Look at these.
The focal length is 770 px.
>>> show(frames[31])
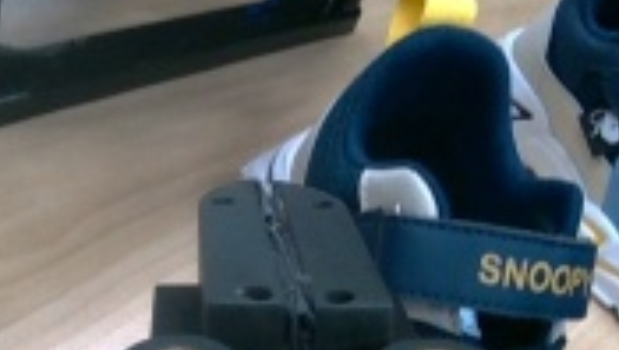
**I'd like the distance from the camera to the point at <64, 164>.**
From where the picture was taken, the point at <64, 164> is about 29.0 cm away.

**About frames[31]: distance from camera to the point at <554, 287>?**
As far as I can tell, the point at <554, 287> is 19.8 cm from the camera.

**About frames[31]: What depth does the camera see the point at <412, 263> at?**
Relative to the camera, the point at <412, 263> sits at a depth of 18.9 cm.

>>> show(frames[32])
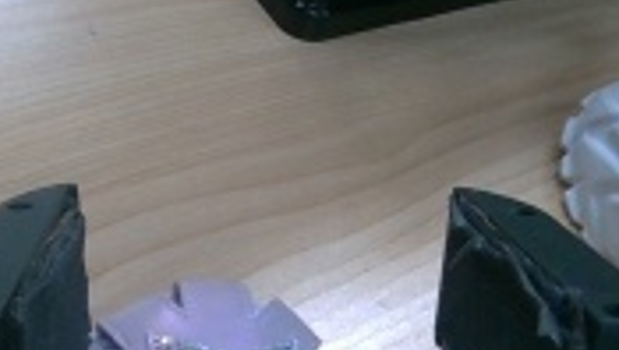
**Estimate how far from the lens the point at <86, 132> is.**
The distance between the lens and the point at <86, 132> is 24.2 cm.

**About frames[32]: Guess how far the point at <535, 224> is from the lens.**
The point at <535, 224> has a depth from the camera of 10.3 cm.

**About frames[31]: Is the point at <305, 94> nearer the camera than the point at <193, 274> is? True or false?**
false

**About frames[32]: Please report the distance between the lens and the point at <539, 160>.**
The point at <539, 160> has a depth from the camera of 30.2 cm.

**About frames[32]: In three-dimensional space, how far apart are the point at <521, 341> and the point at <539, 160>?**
From the point at <521, 341> to the point at <539, 160> it is 21.9 cm.

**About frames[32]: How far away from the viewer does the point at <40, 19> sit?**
The estimated depth of the point at <40, 19> from the camera is 26.9 cm.

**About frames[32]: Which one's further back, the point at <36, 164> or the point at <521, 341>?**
Of the point at <36, 164> and the point at <521, 341>, the camera is farther from the point at <36, 164>.

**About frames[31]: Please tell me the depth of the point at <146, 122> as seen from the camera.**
The point at <146, 122> sits 33.0 cm from the camera.

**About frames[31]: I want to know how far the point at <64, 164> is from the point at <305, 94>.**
The distance from the point at <64, 164> to the point at <305, 94> is 14.8 cm.

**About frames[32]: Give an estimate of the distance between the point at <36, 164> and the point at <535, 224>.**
From the point at <36, 164> to the point at <535, 224> it is 16.8 cm.

